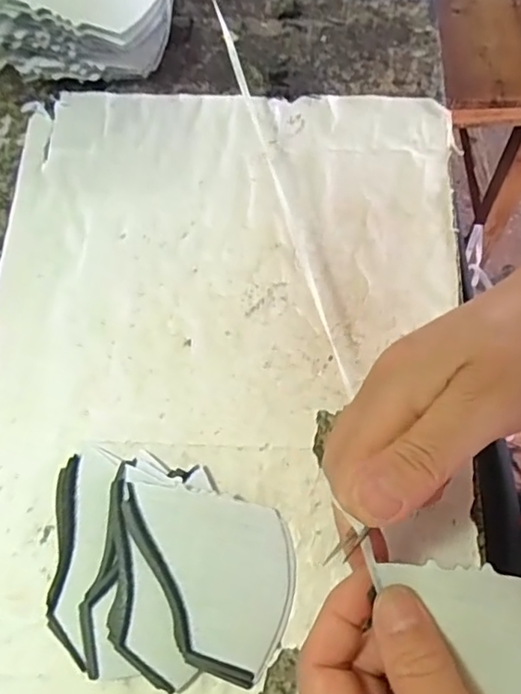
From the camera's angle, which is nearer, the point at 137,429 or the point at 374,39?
the point at 137,429

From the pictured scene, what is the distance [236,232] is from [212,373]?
0.088m

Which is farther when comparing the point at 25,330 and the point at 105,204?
the point at 105,204

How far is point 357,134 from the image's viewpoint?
0.381 metres

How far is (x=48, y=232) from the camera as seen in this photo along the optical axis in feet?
1.180

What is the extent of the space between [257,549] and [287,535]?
0.056 feet

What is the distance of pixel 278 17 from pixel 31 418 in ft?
1.002

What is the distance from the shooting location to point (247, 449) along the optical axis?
0.301m

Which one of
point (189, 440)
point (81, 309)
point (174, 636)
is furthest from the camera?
point (81, 309)

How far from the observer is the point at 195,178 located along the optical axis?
14.59 inches

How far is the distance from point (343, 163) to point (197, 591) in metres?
0.260

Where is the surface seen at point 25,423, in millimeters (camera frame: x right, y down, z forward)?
(-119, 40, 314)

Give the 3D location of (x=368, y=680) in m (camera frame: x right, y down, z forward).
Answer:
(0.040, 0.124, 0.208)

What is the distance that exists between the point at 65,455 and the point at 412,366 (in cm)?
18.5

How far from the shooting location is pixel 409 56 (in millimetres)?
404

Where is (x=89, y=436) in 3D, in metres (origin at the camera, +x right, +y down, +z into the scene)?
(-0.085, 0.046, 0.307)

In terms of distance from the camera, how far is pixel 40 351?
32.9 cm

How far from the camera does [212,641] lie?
0.253 m

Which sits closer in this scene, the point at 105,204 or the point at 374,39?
the point at 105,204

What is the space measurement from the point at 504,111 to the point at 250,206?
0.506 metres

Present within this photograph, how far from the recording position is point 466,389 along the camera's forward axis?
0.195m

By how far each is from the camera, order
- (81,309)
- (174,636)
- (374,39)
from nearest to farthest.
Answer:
(174,636)
(81,309)
(374,39)

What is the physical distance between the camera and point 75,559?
27.4cm
